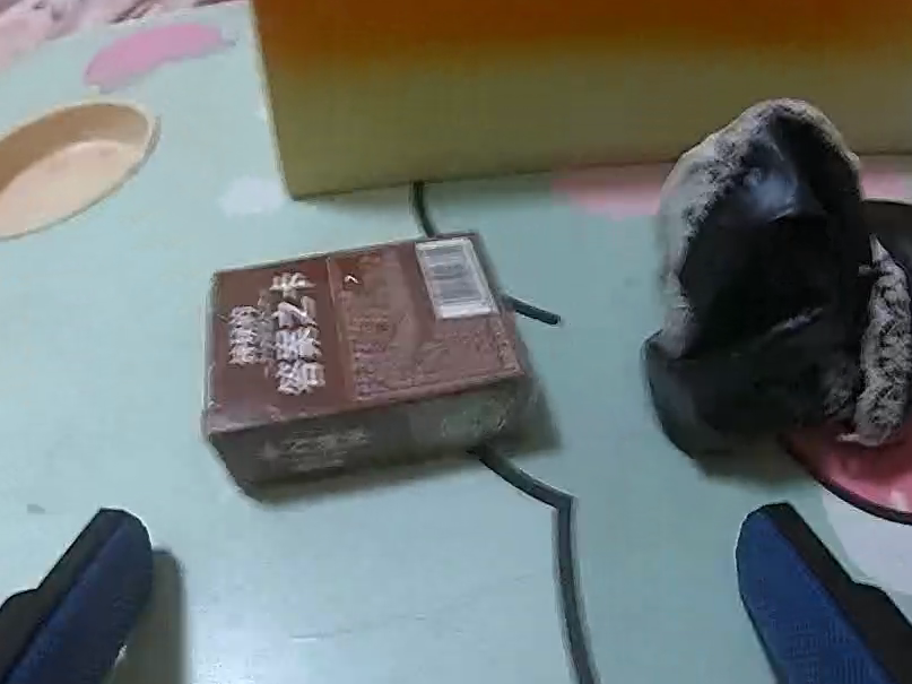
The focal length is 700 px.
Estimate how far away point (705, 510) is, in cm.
11.8
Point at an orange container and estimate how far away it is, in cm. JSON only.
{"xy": [614, 78], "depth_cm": 17.2}
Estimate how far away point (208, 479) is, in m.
0.12
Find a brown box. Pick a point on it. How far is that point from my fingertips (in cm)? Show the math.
Where the fingertips would meet: at (441, 495), depth ~ 13.1 cm
Brown box: at (365, 361), depth ~ 11.8 cm
Forward = object depth - fingertip depth = 11.8 - 13.1 = -1.3 cm
Right of the fingertips ~ -1.3 cm
Down from the fingertips ~ -2.7 cm
Distance = sqrt(forward**2 + right**2 + down**2) = sqrt((-1.3)**2 + (-1.3)**2 + (-2.7)**2) = 3.3 cm
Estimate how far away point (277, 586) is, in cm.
11.0
